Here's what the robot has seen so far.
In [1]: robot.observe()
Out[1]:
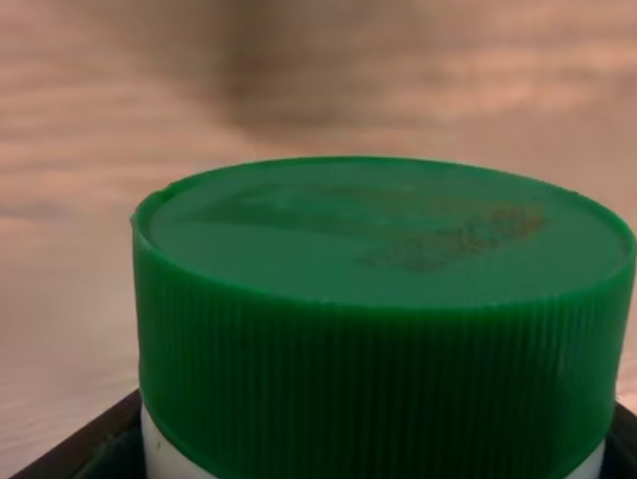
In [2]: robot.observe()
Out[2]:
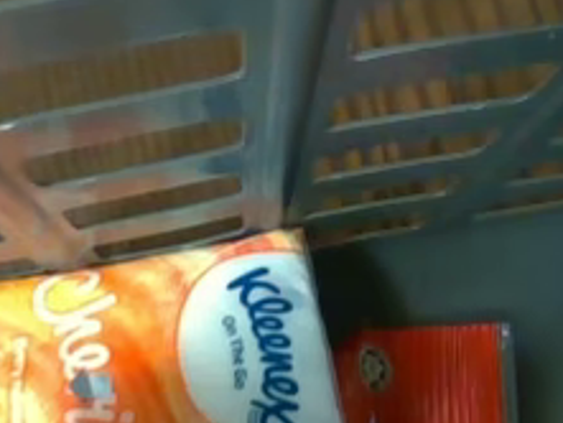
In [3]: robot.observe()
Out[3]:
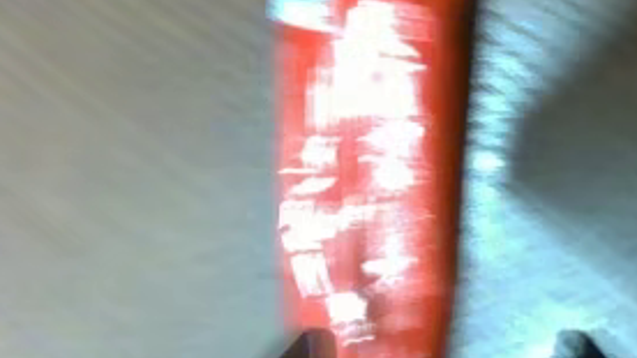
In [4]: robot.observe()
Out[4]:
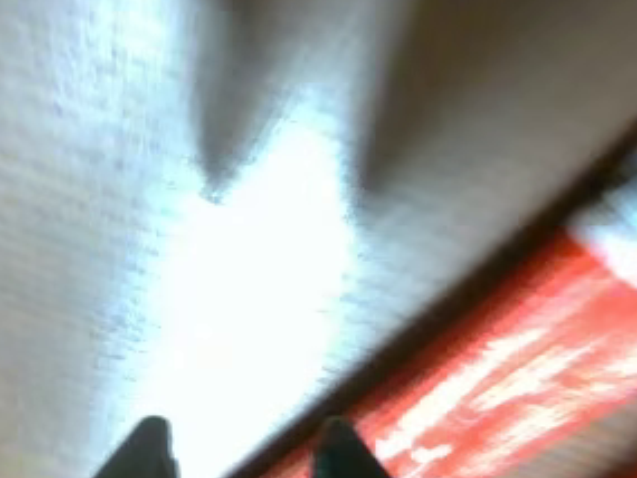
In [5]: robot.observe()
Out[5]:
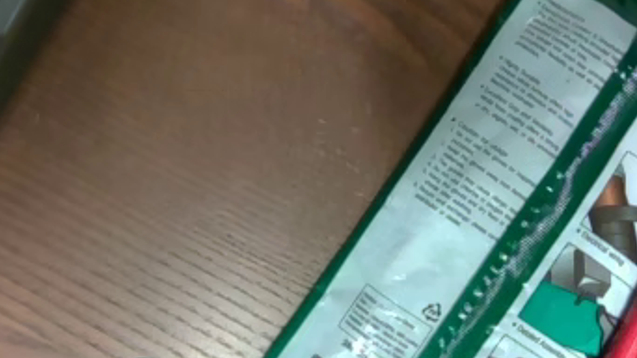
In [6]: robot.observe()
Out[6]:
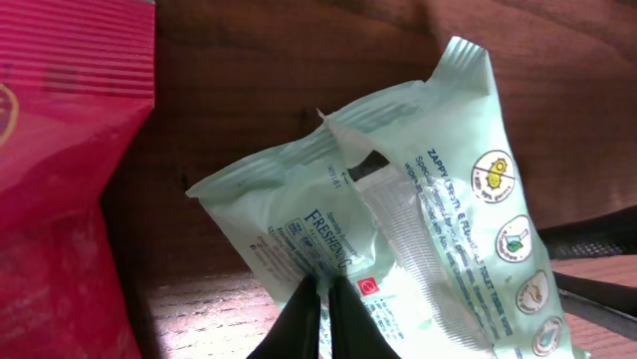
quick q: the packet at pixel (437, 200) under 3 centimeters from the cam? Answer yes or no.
No.
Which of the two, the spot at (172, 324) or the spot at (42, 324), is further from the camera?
The spot at (172, 324).
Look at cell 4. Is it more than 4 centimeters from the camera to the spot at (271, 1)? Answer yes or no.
Yes.
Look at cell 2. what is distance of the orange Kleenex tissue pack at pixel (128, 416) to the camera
12.7 centimeters.
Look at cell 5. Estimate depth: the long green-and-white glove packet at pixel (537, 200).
24.7 centimeters.
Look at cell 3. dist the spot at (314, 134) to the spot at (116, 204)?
6.1 centimeters.
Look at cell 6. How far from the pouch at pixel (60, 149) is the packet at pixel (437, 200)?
7.8 centimeters.
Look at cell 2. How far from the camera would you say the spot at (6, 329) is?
13.5 centimeters.
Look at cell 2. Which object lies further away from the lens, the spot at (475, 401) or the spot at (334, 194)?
The spot at (475, 401).
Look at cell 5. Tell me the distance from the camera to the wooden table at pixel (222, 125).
27.7 centimeters.
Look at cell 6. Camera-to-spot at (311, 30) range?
9.1 centimeters.
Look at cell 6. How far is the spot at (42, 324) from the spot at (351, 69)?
9.1 centimeters.
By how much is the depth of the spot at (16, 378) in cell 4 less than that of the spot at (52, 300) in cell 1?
10.1 centimeters.
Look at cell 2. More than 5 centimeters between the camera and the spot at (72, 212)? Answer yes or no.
Yes.
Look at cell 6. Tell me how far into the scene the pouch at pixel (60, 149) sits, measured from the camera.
5.5 centimeters.
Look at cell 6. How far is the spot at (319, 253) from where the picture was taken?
8.5 centimeters.
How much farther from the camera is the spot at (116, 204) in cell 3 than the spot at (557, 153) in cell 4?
6.2 centimeters.
